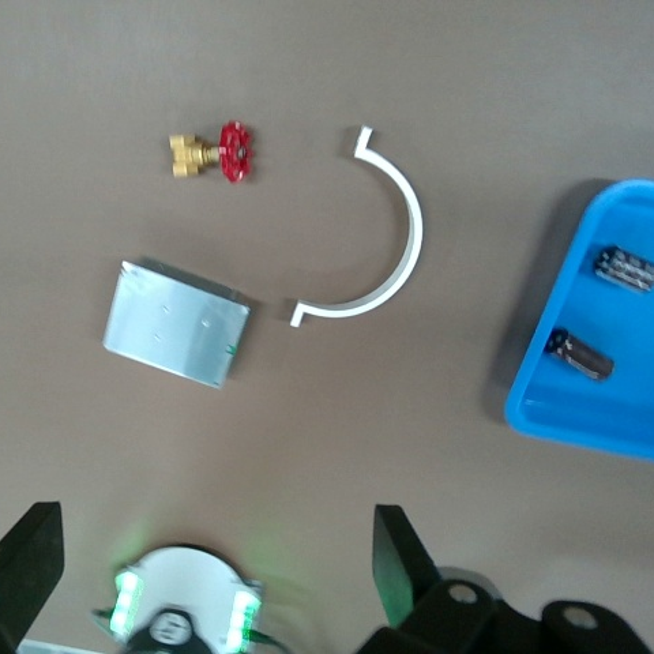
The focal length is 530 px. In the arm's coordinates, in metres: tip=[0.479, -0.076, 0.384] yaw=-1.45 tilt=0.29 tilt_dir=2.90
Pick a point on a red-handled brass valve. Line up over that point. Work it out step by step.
Red-handled brass valve: at (194, 153)
Spot straight below the gripper: (281, 255)
Gap right in the picture ≈ -0.077 m
Gap up in the picture ≈ 0.101 m
Picture right, in the arm's axes = (cos(yaw), sin(yaw)) = (cos(-1.45), sin(-1.45)) = (0.121, -0.993)
Picture up, in the arm's axes = (-sin(yaw), cos(yaw)) = (0.993, 0.121)
Move = gap right · picture right + gap up · picture up = -0.077 · (0.121, -0.993) + 0.101 · (0.993, 0.121) = (0.091, 0.089) m
Goal = tip + move = (0.479, -0.076) + (0.091, 0.089) = (0.570, 0.013) m
Length of the move = √(0.091² + 0.089²) = 0.127 m
Lined up to begin with (within 0.02 m)? 0.127 ≥ 0.02, so no
